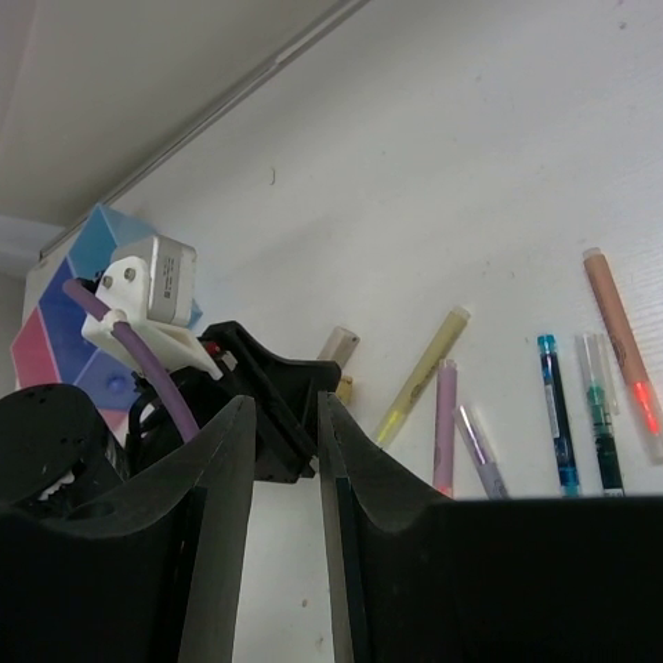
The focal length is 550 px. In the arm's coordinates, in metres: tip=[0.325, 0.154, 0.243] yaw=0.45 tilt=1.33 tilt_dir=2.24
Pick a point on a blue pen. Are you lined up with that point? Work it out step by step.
Blue pen: at (555, 401)
Where the gripper would land, going straight down: (554, 474)
Offset right in the image ≈ 0.011 m
Offset up in the image ≈ 0.038 m
Image right, in the arm's axes = (cos(yaw), sin(yaw)) = (cos(0.45), sin(0.45)) = (0.900, 0.435)
Image up, in the arm's axes = (-sin(yaw), cos(yaw)) = (-0.435, 0.900)
Move = offset right · image right + offset up · image up = 0.011 · (0.900, 0.435) + 0.038 · (-0.435, 0.900) = (-0.007, 0.039) m
Goal = tip + move = (0.325, 0.154) + (-0.007, 0.039) = (0.318, 0.193) m
Length of the move = √((-0.007)² + 0.039²) = 0.040 m
Lined up (within 0.02 m)? 0.040 ≥ 0.02, so no
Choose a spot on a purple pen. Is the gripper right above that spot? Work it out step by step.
Purple pen: at (445, 452)
Where the gripper would land, going straight down: (554, 474)
Offset right in the image ≈ -0.061 m
Offset up in the image ≈ 0.018 m
Image right, in the arm's axes = (cos(yaw), sin(yaw)) = (cos(0.45), sin(0.45)) = (0.900, 0.435)
Image up, in the arm's axes = (-sin(yaw), cos(yaw)) = (-0.435, 0.900)
Move = offset right · image right + offset up · image up = -0.061 · (0.900, 0.435) + 0.018 · (-0.435, 0.900) = (-0.063, -0.010) m
Goal = tip + move = (0.325, 0.154) + (-0.063, -0.010) = (0.262, 0.144) m
Length of the move = √((-0.063)² + (-0.010)²) = 0.064 m
Lined up (within 0.02 m)? 0.064 ≥ 0.02, so no
